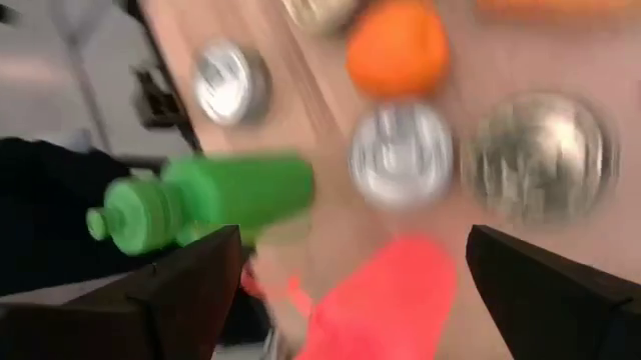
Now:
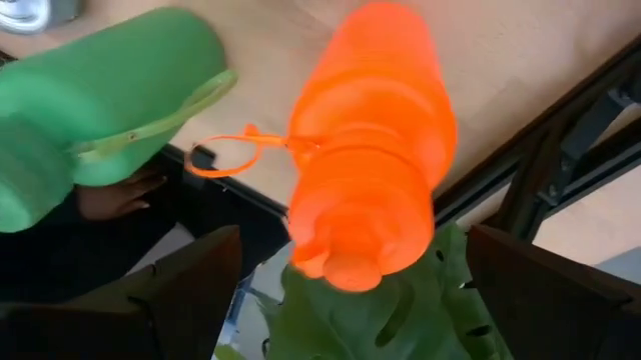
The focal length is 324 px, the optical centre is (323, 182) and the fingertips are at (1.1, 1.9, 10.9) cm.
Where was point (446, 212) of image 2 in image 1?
out of view
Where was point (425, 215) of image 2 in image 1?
out of view
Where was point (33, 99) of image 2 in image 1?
[190, 180]
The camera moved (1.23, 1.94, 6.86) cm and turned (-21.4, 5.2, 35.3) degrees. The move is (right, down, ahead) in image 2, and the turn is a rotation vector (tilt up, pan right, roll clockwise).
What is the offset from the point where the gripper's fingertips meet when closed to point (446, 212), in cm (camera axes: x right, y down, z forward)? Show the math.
Match in image 1: out of view, so can't triangulate
Estimated depth ≈ 29.6 cm
Right of the camera = (x - centre x) · depth / focal length = (446 - 323) · 29.6 / 324 = 11.2 cm
Down from the camera = (y - centre y) · depth / focal length = (212 - 182) · 29.6 / 324 = 2.7 cm
Offset = (right, down, depth) - fingertips = (11.2, 2.7, 29.6) - (1.1, 1.9, 10.9) = (10.1, 0.8, 18.7) cm
Between the fingers? no
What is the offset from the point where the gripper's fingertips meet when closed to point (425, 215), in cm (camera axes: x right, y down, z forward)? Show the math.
Match in image 1: out of view, so can't triangulate
Estimated depth ≈ 10.3 cm
Right of the camera = (x - centre x) · depth / focal length = (425 - 323) · 10.3 / 324 = 3.2 cm
Down from the camera = (y - centre y) · depth / focal length = (215 - 182) · 10.3 / 324 = 1.0 cm
Offset = (right, down, depth) - fingertips = (3.2, 1.0, 10.3) - (1.1, 1.9, 10.9) = (2.1, -0.9, -0.6) cm
Between the fingers? maybe
